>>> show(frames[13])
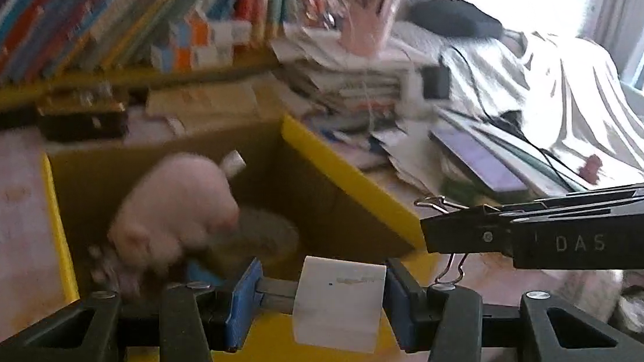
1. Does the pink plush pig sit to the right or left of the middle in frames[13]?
Left
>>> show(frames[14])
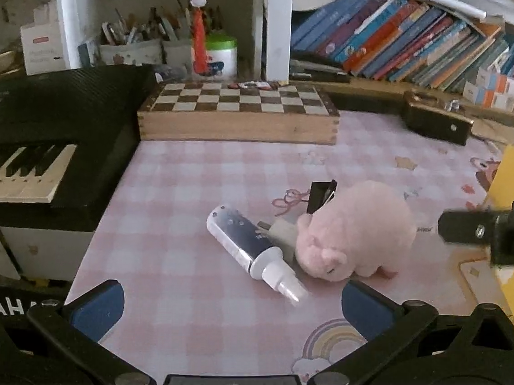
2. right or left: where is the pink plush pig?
Right
